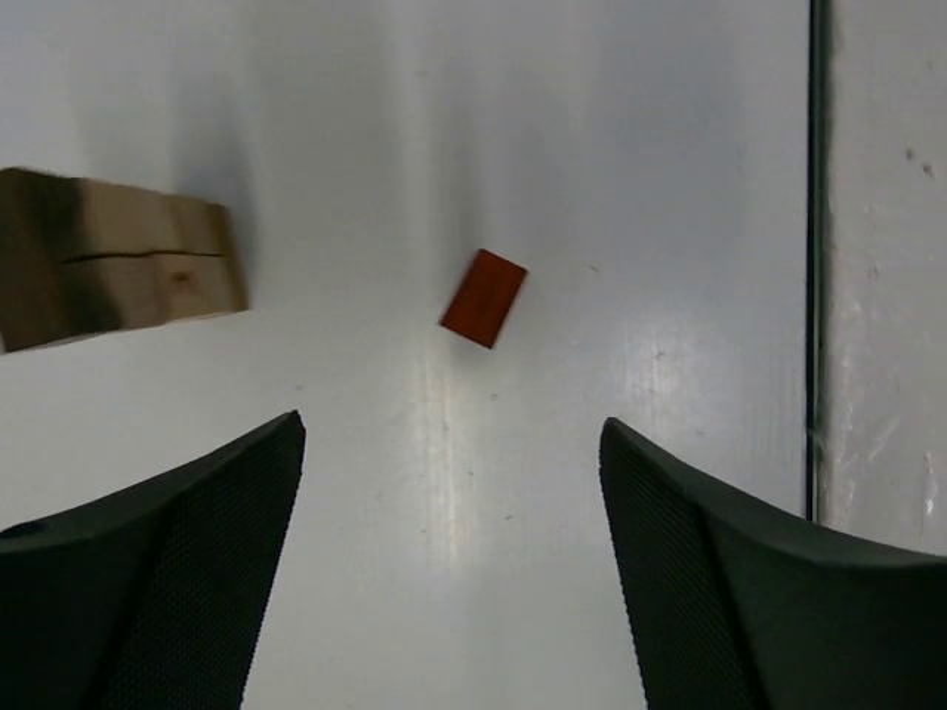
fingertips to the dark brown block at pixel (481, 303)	144 millimetres
